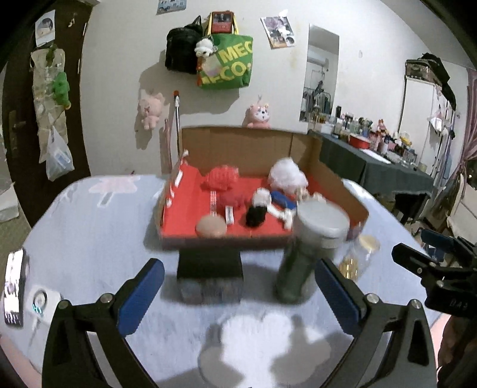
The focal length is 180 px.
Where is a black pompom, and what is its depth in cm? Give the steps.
Location: (256, 216)
Opposite edges: (255, 228), (256, 206)
Apparent size = sqrt((256 - 255)^2 + (228 - 206)^2) = 22 px
Actual size ≈ 3.8 cm
Distance = focal length * actual size / apparent size = 180 * 3.8 / 22 = 31.1 cm
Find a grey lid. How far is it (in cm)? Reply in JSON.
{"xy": [323, 218], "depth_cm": 15.7}
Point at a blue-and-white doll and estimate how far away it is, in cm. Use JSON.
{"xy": [283, 201], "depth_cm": 38.2}
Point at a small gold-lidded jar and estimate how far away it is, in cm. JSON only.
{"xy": [361, 256], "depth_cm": 20.2}
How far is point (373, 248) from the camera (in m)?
0.19
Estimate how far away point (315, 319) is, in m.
0.19
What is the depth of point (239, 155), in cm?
45.9
